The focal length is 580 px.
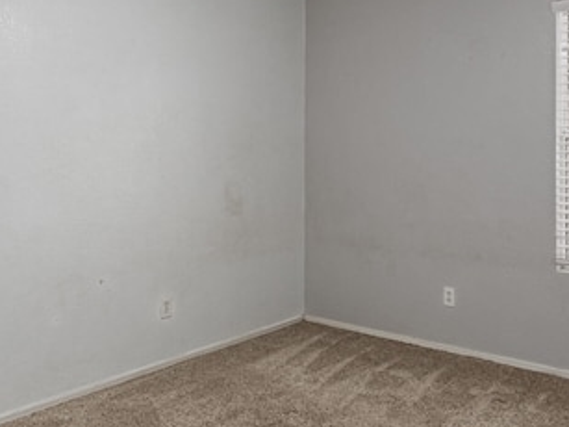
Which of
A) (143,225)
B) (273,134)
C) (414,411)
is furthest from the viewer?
(273,134)

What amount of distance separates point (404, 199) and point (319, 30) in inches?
56.6

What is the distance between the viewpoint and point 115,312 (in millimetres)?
3288

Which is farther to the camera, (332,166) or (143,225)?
(332,166)

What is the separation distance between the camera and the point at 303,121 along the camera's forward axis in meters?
4.43

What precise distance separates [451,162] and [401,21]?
40.4 inches

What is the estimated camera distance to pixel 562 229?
326 centimetres

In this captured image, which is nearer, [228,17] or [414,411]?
[414,411]

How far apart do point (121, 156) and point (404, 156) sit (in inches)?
72.1

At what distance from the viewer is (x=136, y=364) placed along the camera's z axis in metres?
3.41

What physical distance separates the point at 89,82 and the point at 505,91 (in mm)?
2372

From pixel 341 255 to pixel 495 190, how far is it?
49.6 inches

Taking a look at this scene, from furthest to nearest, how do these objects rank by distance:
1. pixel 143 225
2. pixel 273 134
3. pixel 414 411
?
pixel 273 134 → pixel 143 225 → pixel 414 411

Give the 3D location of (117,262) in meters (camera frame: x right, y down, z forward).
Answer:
(-0.91, 0.26, 3.28)

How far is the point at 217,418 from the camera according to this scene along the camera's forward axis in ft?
9.33

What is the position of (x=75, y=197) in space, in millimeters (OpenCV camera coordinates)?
(-1075, -89, 3059)

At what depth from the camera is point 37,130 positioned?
289 cm

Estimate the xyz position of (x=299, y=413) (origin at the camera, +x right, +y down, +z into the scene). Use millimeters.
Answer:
(77, 948, 2885)

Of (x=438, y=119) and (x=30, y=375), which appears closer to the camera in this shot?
(x=30, y=375)

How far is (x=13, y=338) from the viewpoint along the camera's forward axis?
9.40 ft

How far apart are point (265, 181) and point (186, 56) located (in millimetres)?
1065

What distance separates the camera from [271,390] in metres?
3.17

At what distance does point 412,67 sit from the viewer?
12.5ft
